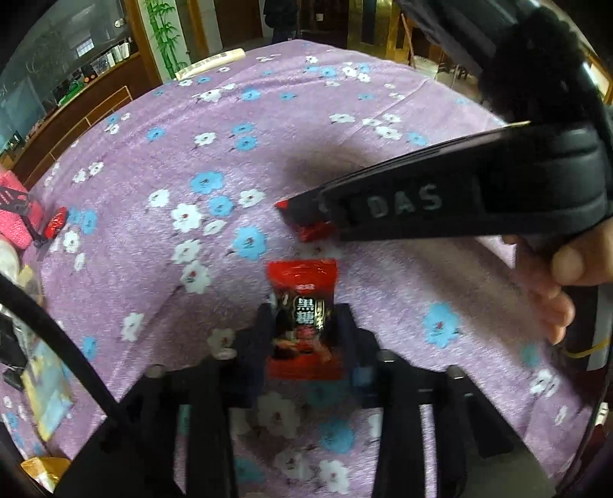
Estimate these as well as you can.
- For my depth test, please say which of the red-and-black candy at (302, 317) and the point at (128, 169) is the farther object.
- the point at (128, 169)
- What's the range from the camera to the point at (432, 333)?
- ~11.6 centimeters
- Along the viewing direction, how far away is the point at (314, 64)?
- ~29.3 centimeters
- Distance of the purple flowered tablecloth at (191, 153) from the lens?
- ~19.7 centimeters
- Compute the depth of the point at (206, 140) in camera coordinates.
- ~20.7 centimeters
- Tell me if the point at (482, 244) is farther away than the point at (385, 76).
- no
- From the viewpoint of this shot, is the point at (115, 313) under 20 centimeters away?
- yes
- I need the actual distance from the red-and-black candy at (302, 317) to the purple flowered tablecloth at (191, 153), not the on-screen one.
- ~18.9 centimeters
